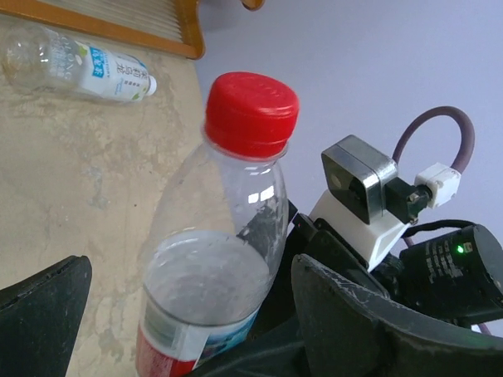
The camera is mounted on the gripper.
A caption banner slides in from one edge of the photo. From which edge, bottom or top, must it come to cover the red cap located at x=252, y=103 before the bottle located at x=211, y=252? top
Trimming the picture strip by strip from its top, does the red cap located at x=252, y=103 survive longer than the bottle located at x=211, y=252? no
